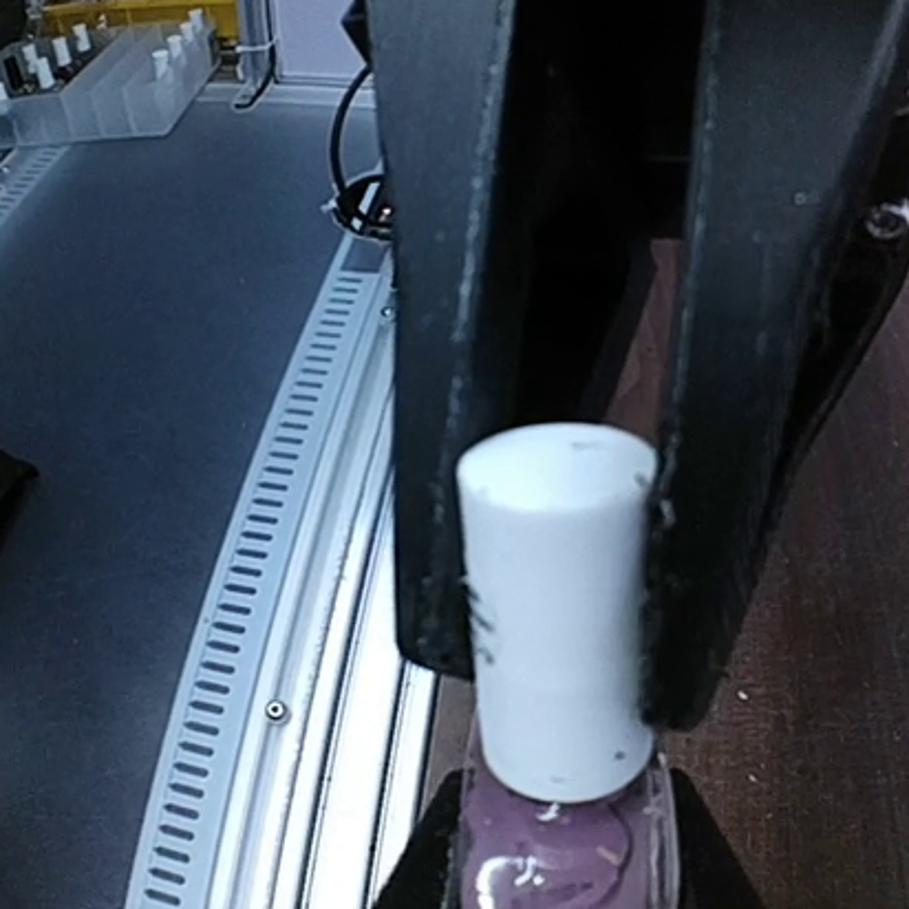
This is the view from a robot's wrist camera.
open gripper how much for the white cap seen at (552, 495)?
About 0.5 inches.

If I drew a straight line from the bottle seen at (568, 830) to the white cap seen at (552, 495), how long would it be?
About 1.3 inches.

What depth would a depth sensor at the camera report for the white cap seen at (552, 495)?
About 2.0 inches.

